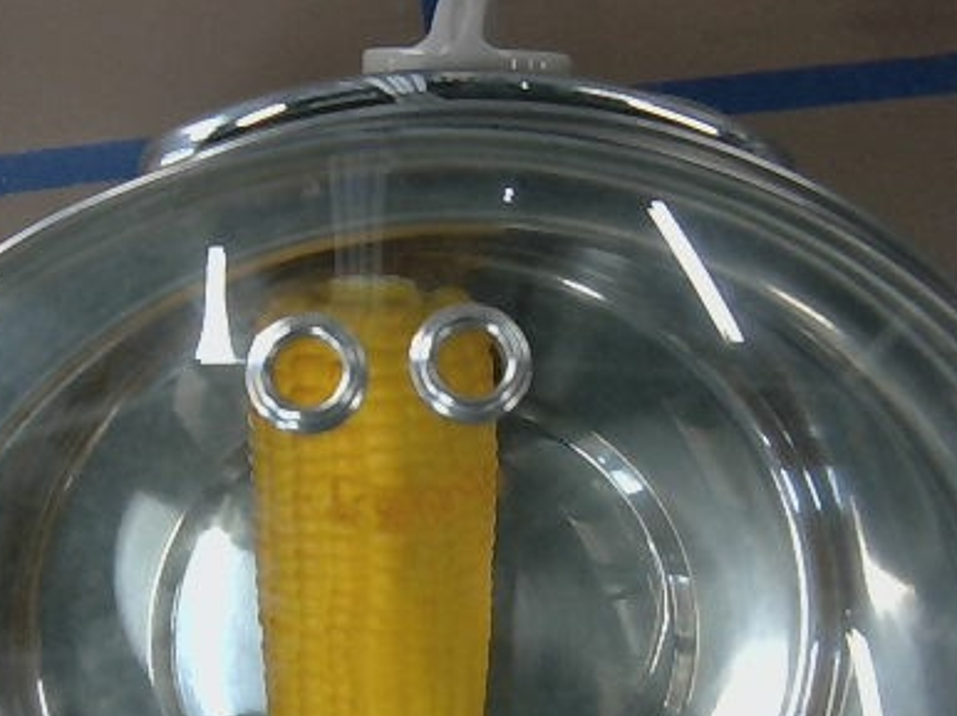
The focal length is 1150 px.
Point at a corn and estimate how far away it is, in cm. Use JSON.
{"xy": [373, 635], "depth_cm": 22.5}
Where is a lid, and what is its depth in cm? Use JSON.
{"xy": [759, 660], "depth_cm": 27.2}
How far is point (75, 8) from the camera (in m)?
0.286
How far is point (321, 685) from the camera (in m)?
0.229
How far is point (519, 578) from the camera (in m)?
0.289
